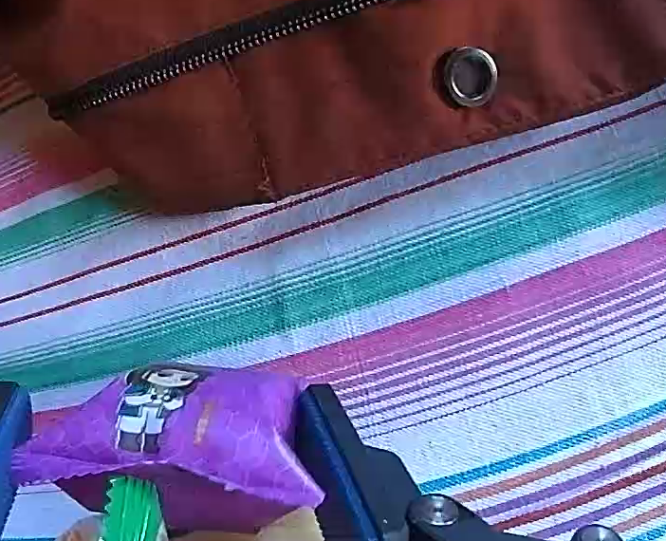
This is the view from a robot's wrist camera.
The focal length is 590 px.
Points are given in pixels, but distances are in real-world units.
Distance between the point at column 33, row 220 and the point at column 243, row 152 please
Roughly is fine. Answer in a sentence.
From the point at column 33, row 220 to the point at column 243, row 152 it is 8 centimetres.

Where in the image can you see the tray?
This photo doesn't show any tray.

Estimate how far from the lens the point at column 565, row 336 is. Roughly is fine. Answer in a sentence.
Along the camera's viewing axis, the point at column 565, row 336 is 13 centimetres out.

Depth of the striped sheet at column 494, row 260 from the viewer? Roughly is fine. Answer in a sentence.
The depth of the striped sheet at column 494, row 260 is 14 centimetres.

